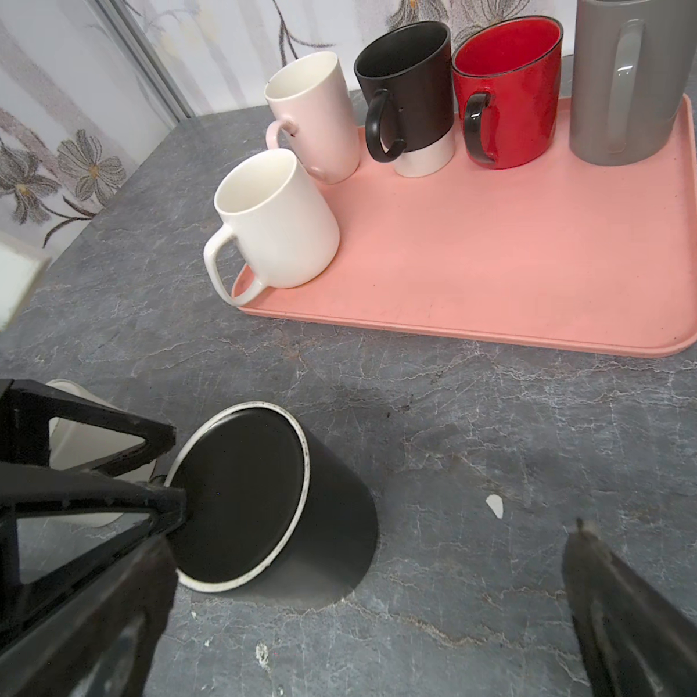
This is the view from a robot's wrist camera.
Q: To fix the centring error on the grey mug @ 636,37, should the camera be rotated left or right?
A: right
Q: A curtain drawn sideways across the camera's view hides the black mug @ 408,124 sooner than the grey mug @ 636,37. Was it drawn from the right or left?
A: left
Q: If only the left half of the picture were kept, would the part of the pink tray @ 551,252 be cropped out?
A: yes
Q: Is the x-value of the white mug @ 280,223 larger than that of the black mug @ 408,124 in the image?
A: no
